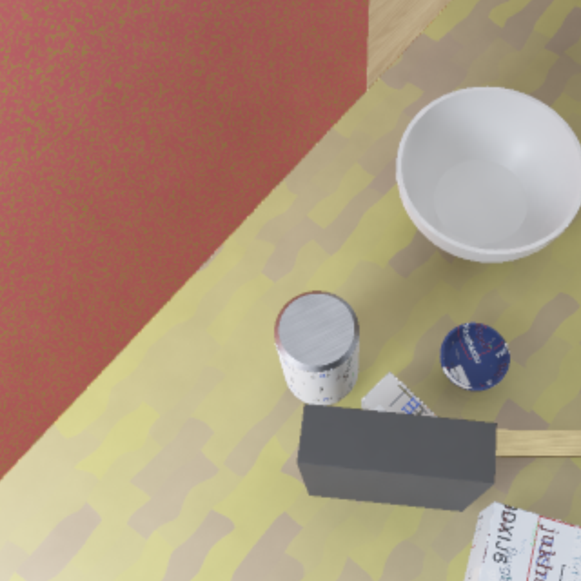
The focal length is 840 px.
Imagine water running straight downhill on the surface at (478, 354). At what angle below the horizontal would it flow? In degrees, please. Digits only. 0
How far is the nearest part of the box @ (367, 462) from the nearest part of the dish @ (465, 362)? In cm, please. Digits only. 6.0
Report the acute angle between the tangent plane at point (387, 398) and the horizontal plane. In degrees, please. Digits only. 0
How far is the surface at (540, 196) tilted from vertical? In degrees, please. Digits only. 46
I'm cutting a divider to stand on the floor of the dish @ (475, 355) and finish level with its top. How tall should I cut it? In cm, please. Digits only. 1.6
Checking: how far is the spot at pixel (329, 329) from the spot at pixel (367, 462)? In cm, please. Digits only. 12.5
